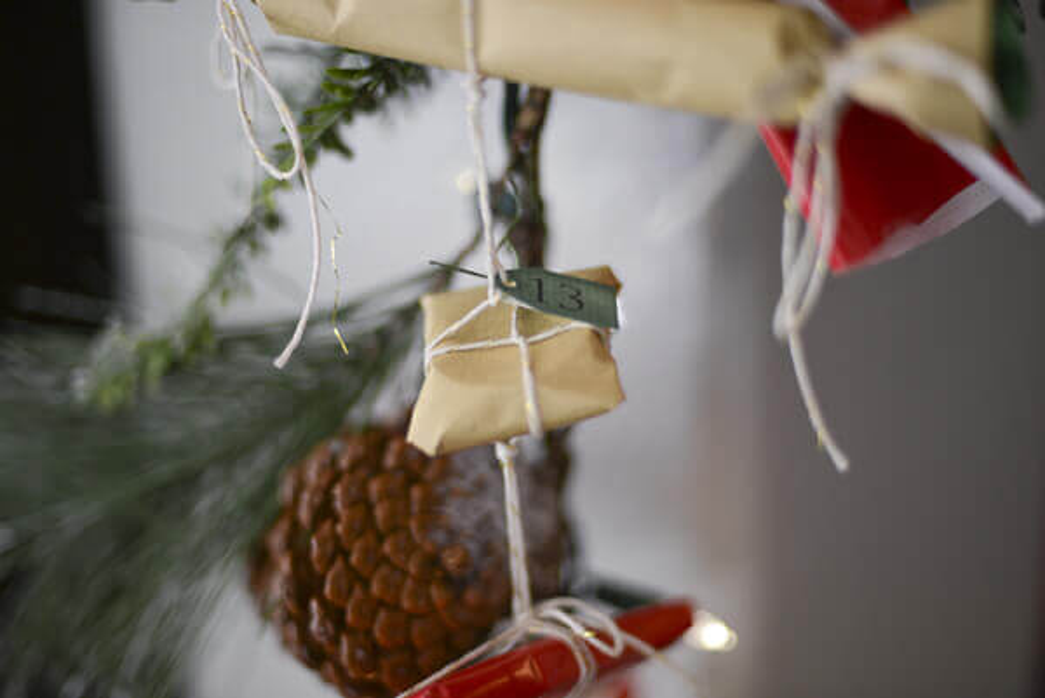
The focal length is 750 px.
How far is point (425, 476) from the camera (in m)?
0.343
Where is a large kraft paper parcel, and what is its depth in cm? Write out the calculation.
Pixel: (498, 373)
Opposite edges: (418, 397), (608, 349)
Size in pixels = √((608 - 418)² + (397 - 349)²) = 196 px
Real size ≈ 6.8 cm
Depth = focal length · real size / size in pixels = 750 · 6.8 / 196 = 26.0 cm
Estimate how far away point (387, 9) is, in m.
0.249
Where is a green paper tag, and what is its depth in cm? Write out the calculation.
Pixel: (563, 296)
Opposite edges: (498, 281), (615, 310)
Size in pixels = √((615 - 498)² + (310 - 281)²) = 121 px
Real size ≈ 4.2 cm
Depth = focal length · real size / size in pixels = 750 · 4.2 / 121 = 26.0 cm
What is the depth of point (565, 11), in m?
0.225
